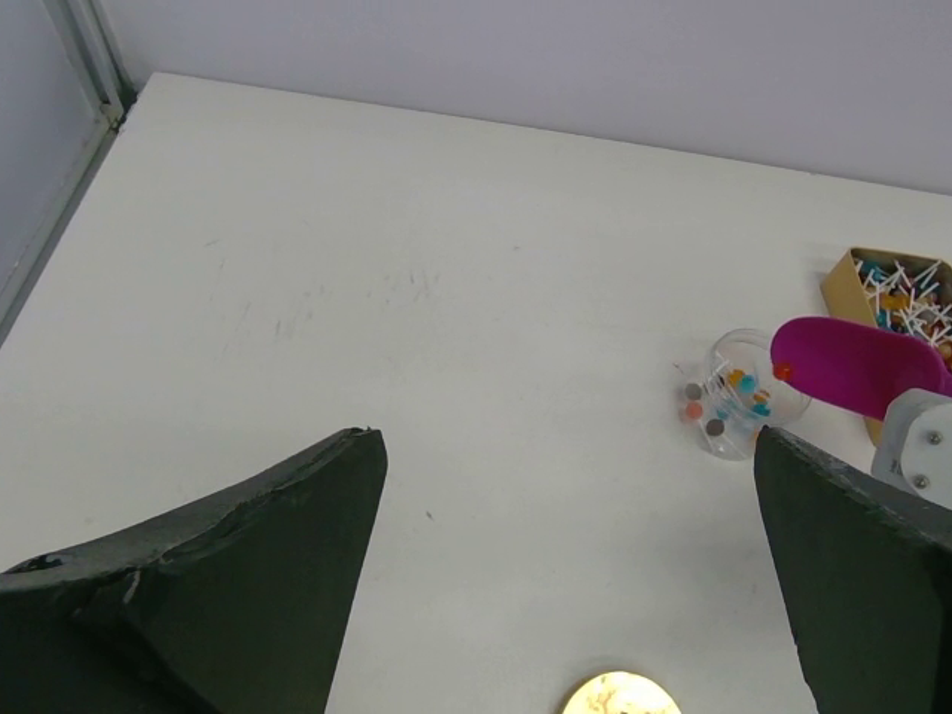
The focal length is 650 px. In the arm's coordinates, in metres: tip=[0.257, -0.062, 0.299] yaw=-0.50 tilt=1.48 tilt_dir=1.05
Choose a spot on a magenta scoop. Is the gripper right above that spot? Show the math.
Magenta scoop: pixel (854, 363)
Where the gripper would land: (462, 664)
Offset right in the image ~ 0.237 m
Offset up in the image ~ 0.181 m
Image right, in the arm's axes = (cos(yaw), sin(yaw)) = (cos(-0.50), sin(-0.50)) = (0.878, -0.479)
Image up, in the arm's axes = (-sin(yaw), cos(yaw)) = (0.479, 0.878)
Move = offset right * image right + offset up * image up = 0.237 * (0.878, -0.479) + 0.181 * (0.479, 0.878) = (0.295, 0.045) m
New position = tip + move = (0.257, -0.062) + (0.295, 0.045) = (0.552, -0.017) m
Length of the move = sqrt(0.295**2 + 0.045**2) = 0.298 m
Lined up (within 0.02 m)? 0.298 >= 0.02, so no
